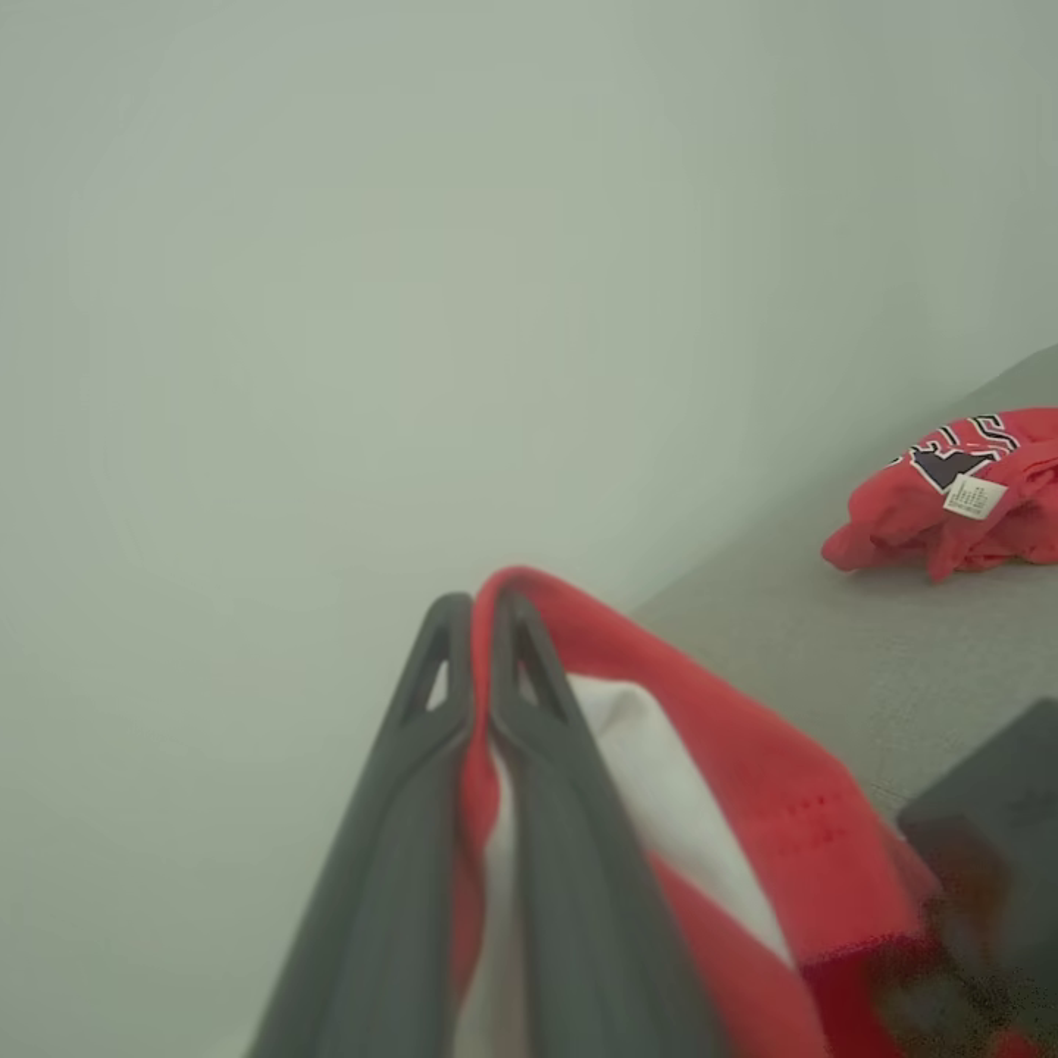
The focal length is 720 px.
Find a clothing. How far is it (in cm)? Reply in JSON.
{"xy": [1045, 453], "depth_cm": 48.7}
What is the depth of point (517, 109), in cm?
62.6
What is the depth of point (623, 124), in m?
0.694
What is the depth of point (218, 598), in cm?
57.5
